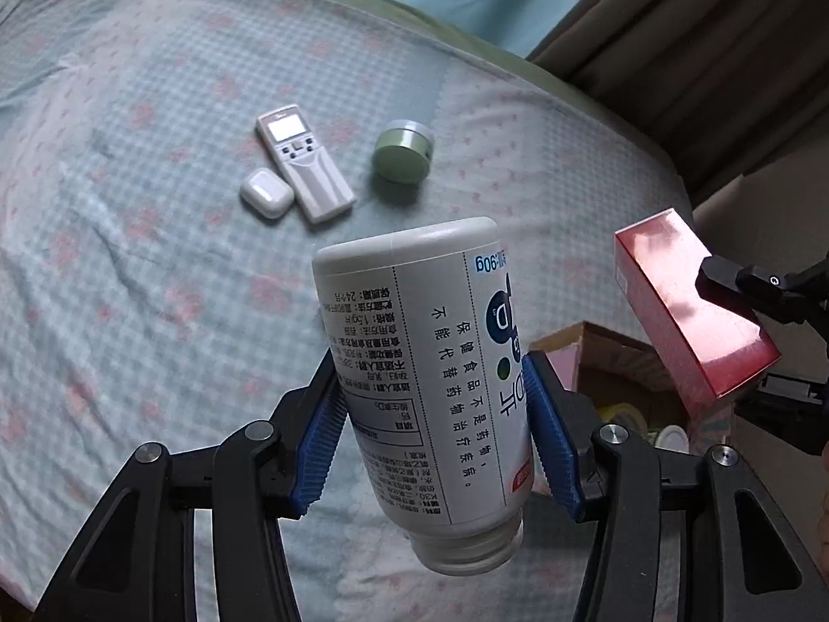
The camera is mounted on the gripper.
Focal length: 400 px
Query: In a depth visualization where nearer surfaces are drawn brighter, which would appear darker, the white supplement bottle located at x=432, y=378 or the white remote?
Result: the white remote
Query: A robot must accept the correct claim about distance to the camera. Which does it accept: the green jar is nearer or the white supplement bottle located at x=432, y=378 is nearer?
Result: the white supplement bottle is nearer
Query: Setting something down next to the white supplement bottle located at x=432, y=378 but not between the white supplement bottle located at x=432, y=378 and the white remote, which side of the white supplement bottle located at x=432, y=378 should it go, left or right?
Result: right
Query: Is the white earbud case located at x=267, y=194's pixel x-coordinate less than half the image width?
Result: yes
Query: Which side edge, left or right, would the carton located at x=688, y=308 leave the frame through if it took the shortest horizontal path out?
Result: right
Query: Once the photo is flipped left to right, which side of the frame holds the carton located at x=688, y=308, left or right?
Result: left
